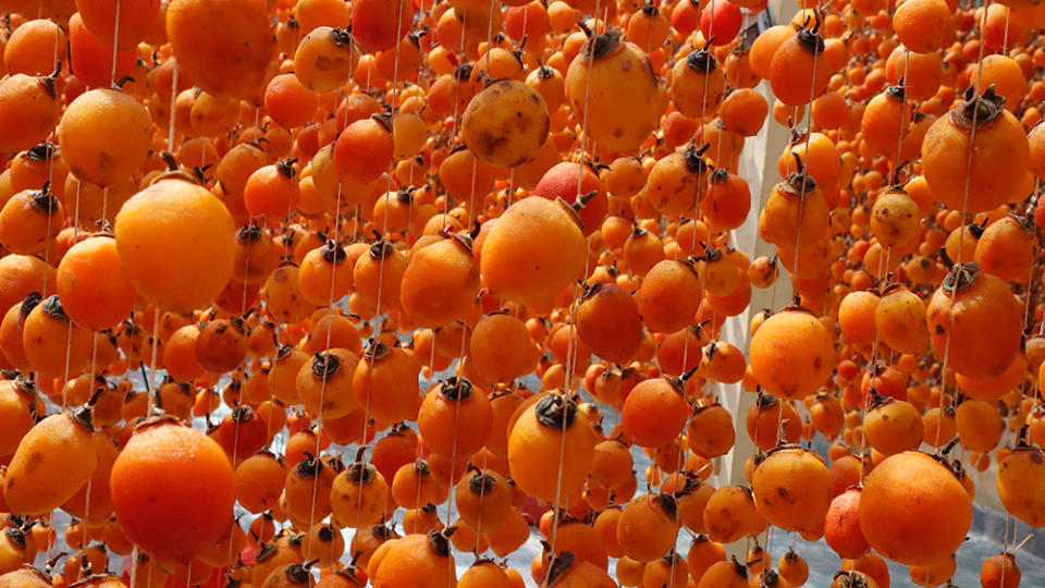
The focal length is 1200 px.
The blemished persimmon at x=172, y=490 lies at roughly 22.5 in from the camera.
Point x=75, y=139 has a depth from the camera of 25.1 in.
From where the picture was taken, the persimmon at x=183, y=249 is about 22.3 in away.
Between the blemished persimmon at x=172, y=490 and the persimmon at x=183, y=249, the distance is 4.5 in.
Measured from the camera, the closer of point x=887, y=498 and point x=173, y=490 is point x=173, y=490.
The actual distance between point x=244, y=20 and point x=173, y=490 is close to 9.3 in.
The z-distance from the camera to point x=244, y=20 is 23.9 in.
